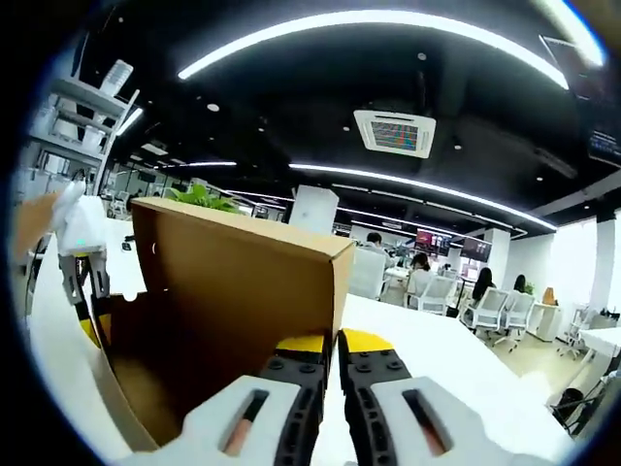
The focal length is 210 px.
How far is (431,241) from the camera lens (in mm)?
3094

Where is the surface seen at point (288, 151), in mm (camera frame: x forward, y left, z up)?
(3785, 760, 1674)

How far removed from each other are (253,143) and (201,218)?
13.720ft

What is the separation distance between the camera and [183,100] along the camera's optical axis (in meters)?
2.201

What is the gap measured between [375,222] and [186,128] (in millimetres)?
5048

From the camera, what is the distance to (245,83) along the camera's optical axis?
1.963 meters

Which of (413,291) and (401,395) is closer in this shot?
(401,395)

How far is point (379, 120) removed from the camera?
206.4cm

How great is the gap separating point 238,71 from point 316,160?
7.950ft

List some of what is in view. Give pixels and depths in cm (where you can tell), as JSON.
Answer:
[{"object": "plant", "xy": [199, 197], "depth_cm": 65.4}, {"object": "shelf", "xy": [87, 107]}]

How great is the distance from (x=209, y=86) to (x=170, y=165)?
382.2 centimetres

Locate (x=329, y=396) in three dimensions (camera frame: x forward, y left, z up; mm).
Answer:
(247, -4, -250)

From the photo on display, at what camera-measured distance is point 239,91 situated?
2.138 m

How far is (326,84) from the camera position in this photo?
189.9 cm

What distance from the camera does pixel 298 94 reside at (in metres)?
2.137

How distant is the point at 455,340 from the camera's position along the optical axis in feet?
1.806

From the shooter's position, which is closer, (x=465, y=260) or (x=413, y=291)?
(x=413, y=291)

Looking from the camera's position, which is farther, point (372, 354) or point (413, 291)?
point (413, 291)
